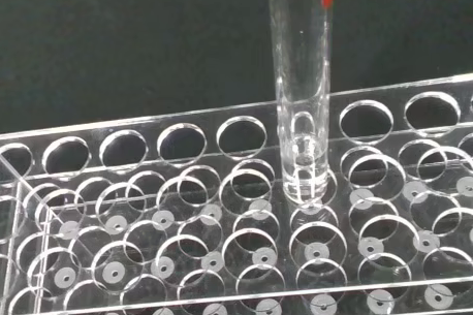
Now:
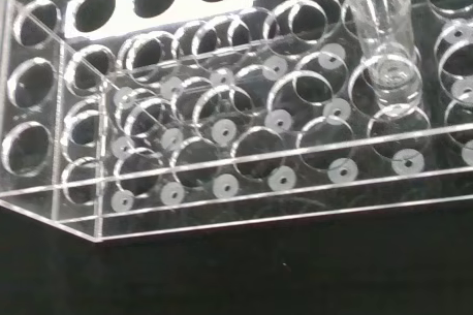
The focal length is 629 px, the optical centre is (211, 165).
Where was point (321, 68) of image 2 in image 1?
[252, 219]
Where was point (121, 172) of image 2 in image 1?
[71, 304]
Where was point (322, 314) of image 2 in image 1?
out of view
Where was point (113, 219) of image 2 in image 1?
out of view
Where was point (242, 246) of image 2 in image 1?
out of view
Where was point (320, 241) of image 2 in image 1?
out of view
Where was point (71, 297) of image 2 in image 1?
out of view
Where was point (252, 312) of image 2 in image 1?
out of view
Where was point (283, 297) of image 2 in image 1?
out of view
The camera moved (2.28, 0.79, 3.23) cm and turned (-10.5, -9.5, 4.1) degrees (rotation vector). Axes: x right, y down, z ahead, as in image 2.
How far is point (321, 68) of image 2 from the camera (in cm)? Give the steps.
Same point in image 1: (252, 219)
Lens distortion: small
Without the rotation = (252, 219) rotated by (10.5, 9.5, -4.1) degrees = (359, 96)
Parallax in x = 359 - 321 = 38 px
Pixels from centre = 359 - 211 = 148 px
Depth = (focal length × move right - pixels from centre × move ahead) / parallax = (629 × 2.28 - 148 × 3.23) / 38 = (1434.12 - 478.04) / 38 = 956.08 / 38 = 25.2 cm
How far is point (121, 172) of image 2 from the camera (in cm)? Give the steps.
Same point in image 1: (71, 304)
Lens distortion: small
Without the rotation = (71, 304) rotated by (10.5, 9.5, -4.1) degrees = (185, 190)
Parallax in x = 185 - 121 = 64 px
Pixels from centre = 185 - 211 = -26 px
Depth = (focal length × move right - pixels from centre × move ahead) / parallax = (629 × 2.28 - (-26) × 3.23) / 64 = (1434.12 - (-83.98)) / 64 = 1518.1 / 64 = 23.7 cm
